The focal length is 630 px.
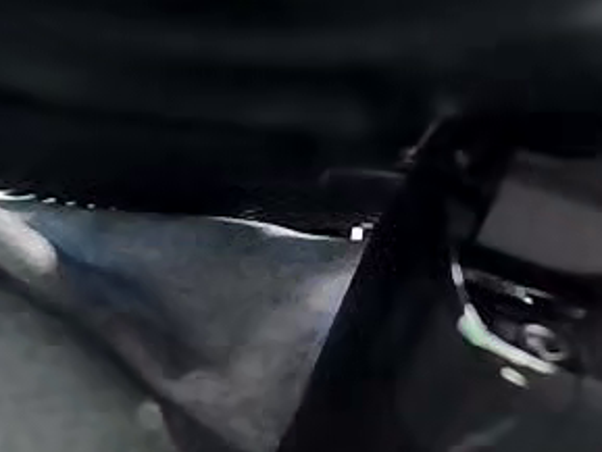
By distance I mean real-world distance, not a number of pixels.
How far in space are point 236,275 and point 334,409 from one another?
3.1 centimetres

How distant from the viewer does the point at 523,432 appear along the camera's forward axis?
0.059 metres

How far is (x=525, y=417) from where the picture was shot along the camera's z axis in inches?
2.32

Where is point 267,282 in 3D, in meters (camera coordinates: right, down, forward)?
(-0.005, 0.009, 0.095)

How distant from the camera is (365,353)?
0.220ft

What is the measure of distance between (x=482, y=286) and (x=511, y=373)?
0.036 ft

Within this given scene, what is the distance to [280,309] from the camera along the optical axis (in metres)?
0.092

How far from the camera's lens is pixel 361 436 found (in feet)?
0.215

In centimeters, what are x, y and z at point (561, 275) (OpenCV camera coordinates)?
(2.7, 0.5, 6.6)

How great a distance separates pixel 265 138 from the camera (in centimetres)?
7.1

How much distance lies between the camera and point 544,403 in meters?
0.058

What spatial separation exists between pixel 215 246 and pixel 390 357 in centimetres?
4.0

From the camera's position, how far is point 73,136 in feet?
0.236

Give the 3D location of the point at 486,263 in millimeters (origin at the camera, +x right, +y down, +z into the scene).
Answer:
(19, 4, 65)

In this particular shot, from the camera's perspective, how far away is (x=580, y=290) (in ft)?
0.222
